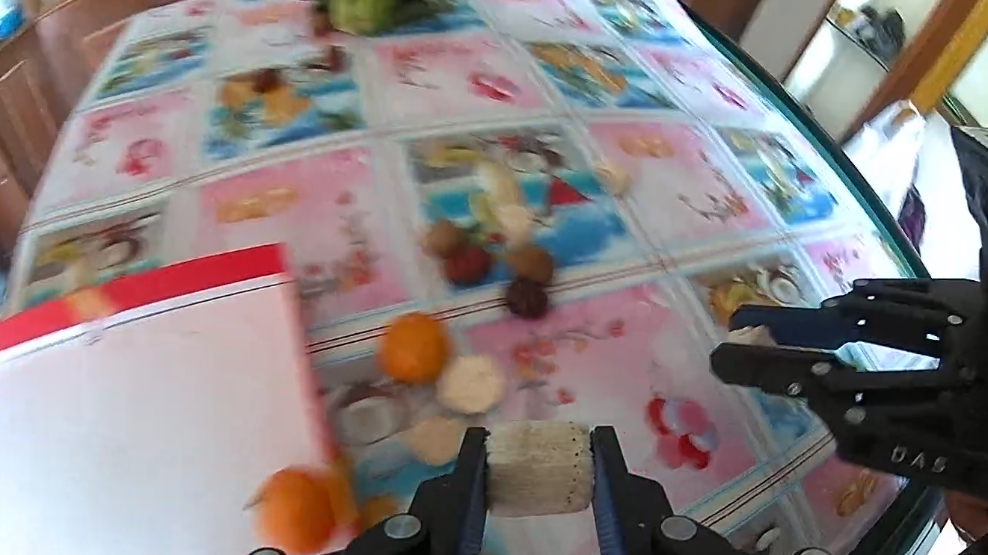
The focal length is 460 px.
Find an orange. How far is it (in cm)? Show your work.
Location: (414, 348)
Edge pixels: (403, 382), (426, 315)
Size in the image = √((426 − 403)² + (382 − 315)²) = 71 px
Physical size ≈ 3.1 cm
Depth = focal length × physical size / size in the image = 460 × 3.1 / 71 = 20.1 cm
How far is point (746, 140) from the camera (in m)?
0.398
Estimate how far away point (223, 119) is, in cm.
26.2
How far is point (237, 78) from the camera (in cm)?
28.8
